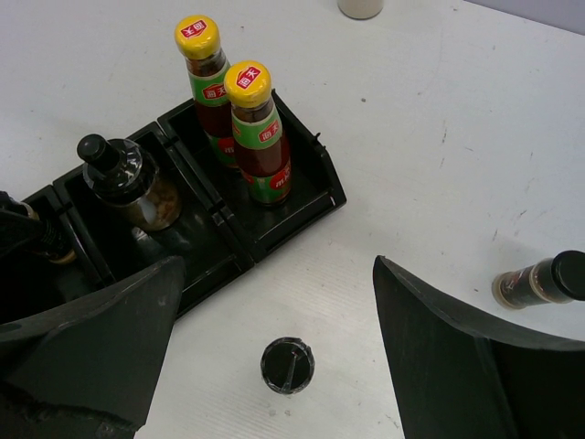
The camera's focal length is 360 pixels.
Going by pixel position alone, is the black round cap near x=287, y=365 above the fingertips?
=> no
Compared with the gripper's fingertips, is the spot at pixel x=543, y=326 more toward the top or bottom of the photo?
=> bottom
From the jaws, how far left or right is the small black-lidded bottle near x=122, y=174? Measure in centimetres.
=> left: 14.5cm
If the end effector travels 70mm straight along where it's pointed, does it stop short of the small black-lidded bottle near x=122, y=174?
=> yes
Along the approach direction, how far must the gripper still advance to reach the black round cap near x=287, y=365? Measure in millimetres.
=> 6mm
